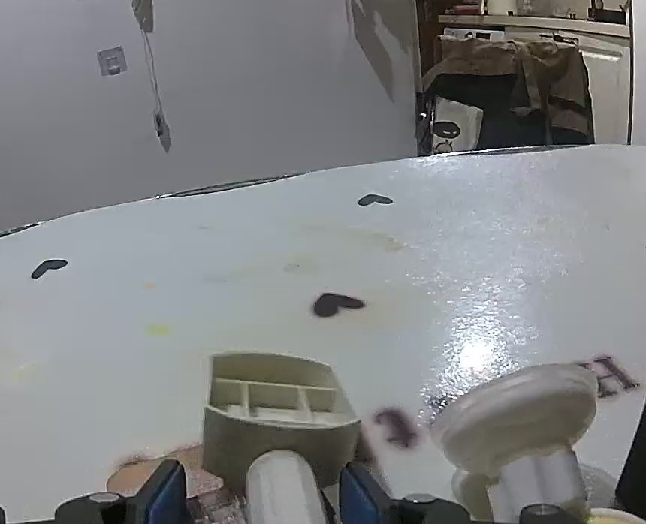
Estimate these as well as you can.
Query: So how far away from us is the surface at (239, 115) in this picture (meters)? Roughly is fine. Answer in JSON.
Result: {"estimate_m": 1.17}
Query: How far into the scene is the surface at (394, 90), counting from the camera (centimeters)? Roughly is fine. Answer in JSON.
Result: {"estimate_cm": 124}
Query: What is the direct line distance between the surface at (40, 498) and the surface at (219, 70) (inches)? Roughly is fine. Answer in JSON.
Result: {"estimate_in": 42}
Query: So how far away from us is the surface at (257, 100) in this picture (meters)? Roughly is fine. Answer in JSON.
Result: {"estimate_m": 1.17}
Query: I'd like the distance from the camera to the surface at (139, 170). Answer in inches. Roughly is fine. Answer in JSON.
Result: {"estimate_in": 45}
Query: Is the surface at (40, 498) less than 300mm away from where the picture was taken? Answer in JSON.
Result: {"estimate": true}
